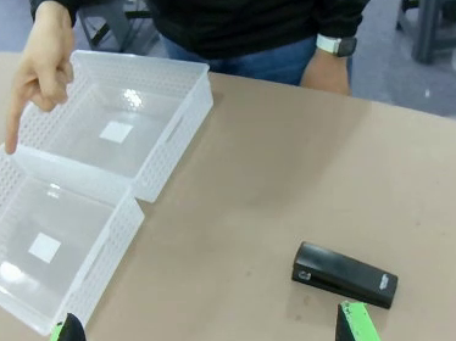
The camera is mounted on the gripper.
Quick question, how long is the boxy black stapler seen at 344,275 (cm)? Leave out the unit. 11.3
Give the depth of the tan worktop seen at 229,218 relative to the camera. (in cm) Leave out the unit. 56.5
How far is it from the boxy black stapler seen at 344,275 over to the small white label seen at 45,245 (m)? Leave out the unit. 0.428
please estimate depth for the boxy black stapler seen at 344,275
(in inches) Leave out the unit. 17.8
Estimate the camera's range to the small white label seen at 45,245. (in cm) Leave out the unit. 60.2
